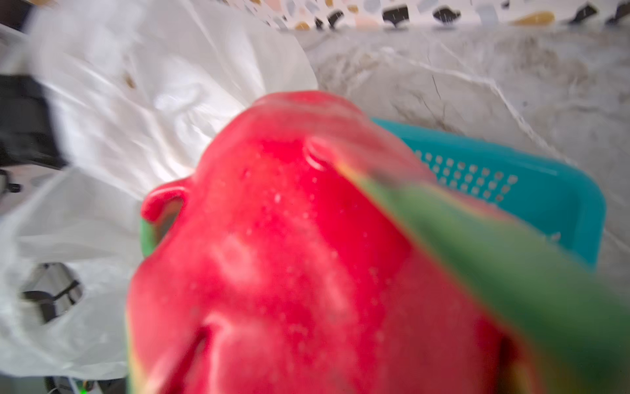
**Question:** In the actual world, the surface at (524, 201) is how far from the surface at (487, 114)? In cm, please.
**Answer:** 18 centimetres.

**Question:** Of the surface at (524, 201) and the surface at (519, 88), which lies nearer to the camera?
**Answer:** The surface at (524, 201).

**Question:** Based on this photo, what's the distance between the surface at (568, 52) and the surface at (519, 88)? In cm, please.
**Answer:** 9 centimetres.

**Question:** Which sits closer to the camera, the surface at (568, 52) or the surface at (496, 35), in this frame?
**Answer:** The surface at (568, 52).

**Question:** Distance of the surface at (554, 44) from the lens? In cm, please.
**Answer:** 34 centimetres.

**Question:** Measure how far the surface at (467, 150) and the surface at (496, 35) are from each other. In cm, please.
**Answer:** 32 centimetres.

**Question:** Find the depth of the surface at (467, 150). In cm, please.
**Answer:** 21 centimetres.

